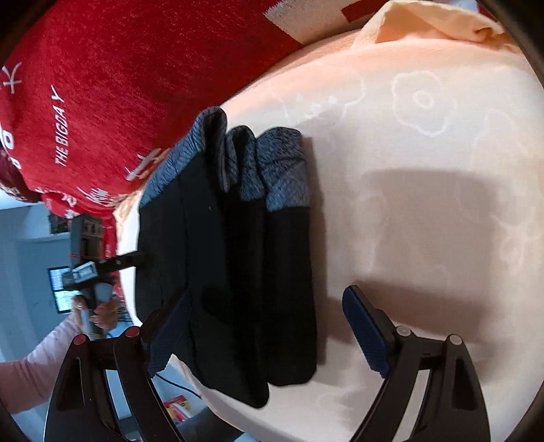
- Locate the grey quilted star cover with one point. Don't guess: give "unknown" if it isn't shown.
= unknown
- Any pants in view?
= yes
